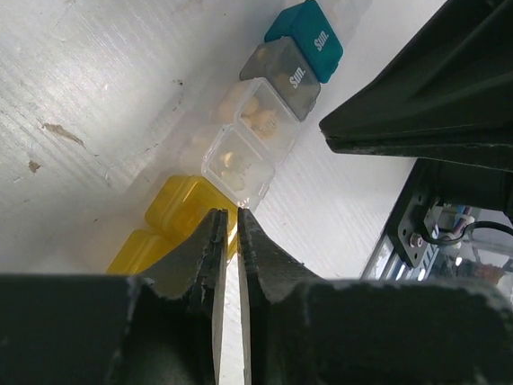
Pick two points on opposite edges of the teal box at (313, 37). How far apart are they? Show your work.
True size ~ 4.3 cm
Edge pixels: (280, 13), (341, 58)
Size in the image = sqrt((341 - 280)**2 + (58 - 13)**2) = 76 px
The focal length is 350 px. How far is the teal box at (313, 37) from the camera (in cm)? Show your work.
Distance = focal length * true size / size in the image = 350 * 4.3 / 76 = 19.8 cm
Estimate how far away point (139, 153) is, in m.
0.15
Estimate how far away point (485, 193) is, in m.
0.31
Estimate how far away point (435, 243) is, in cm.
35.3
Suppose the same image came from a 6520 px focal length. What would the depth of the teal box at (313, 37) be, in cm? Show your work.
Distance = focal length * true size / size in the image = 6520 * 4.3 / 76 = 368.9 cm
